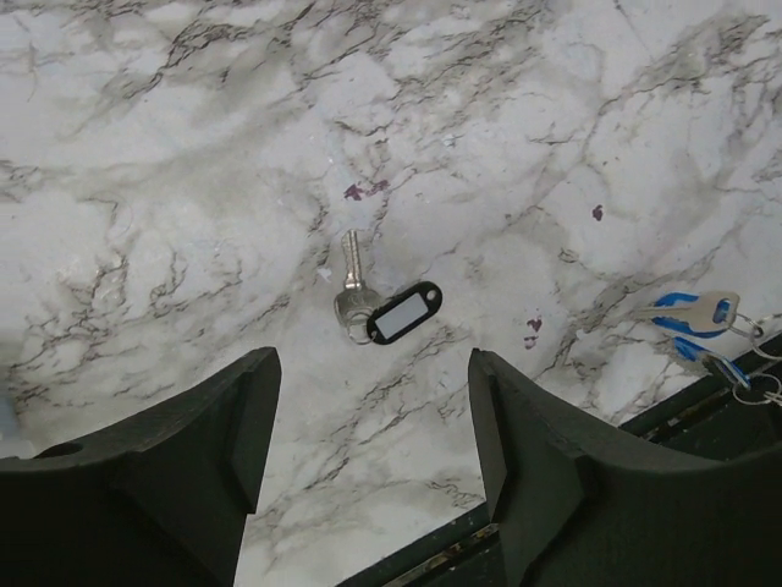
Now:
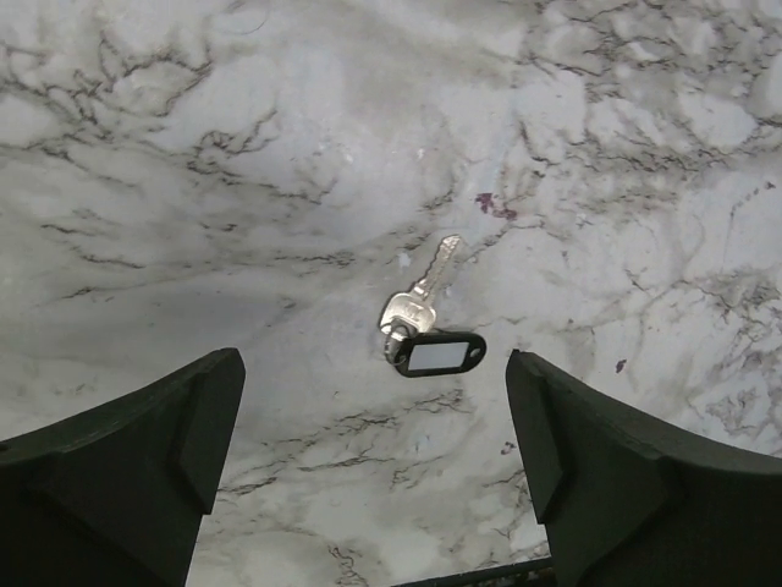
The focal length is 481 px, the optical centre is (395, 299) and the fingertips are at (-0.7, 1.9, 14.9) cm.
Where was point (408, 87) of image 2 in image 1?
[239, 172]
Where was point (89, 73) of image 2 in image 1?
[78, 309]
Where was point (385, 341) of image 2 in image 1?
[354, 331]
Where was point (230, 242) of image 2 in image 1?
[208, 339]
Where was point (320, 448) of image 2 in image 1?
[364, 423]
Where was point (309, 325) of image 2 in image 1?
[293, 354]
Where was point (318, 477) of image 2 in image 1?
[379, 443]
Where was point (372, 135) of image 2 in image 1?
[240, 218]
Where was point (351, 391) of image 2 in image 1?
[356, 376]
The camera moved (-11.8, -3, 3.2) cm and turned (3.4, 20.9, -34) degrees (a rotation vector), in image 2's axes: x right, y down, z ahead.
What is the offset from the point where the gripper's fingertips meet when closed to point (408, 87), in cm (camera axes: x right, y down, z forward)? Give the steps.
Match in image 1: (239, 172)
Lens distortion: small
With the camera's turn undone = (239, 172) rotated by (-3.4, -20.9, 34) degrees = (142, 52)
Disparity in x = 142 − 408 = -266 px
Pixels from centre = 142 − 395 = -253 px
Depth = (focal length × move right − pixels from centre × move ahead) / disparity = (481 × (-11.8) − (-253) × 3.2) / (-266) = (-5675.8 − (-809.6)) / (-266) = -4866.2 / (-266) = 18.3 cm
Right of the camera = (x − centre x) × depth / focal length = (408 − 395) × 18.3 / 481 = 0.5 cm
Down from the camera = (y − centre y) × depth / focal length = (87 − 299) × 18.3 / 481 = -8.1 cm
From the fingertips = (right, down, depth) − fingertips = (0.5, -8.1, 18.3) − (-0.7, 1.9, 14.9) = (1.2, -10.0, 3.4) cm
Between the fingers? no
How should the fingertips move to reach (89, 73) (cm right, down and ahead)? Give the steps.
Match in image 1: (78, 309)
Lens distortion: small
With the camera's turn undone = (78, 309) rotated by (-3.4, -20.9, 34) degrees = (-185, 33)
Disparity in x = -185 − 89 = -274 px
Pixels from centre = -185 − 395 = -580 px
Depth = (focal length × move right − pixels from centre × move ahead) / disparity = (481 × (-11.8) − (-580) × 3.2) / (-274) = (-5675.8 − (-1856)) / (-274) = -3819.8 / (-274) = 13.9 cm
Right of the camera ≈ -9.0 cm
Down from the camera ≈ -6.6 cm
From the fingertips = (right, down, depth) − fingertips = (-9.0, -6.6, 13.9) − (-0.7, 1.9, 14.9) = (-8.3, -8.5, -1.0) cm
Between the fingers? no
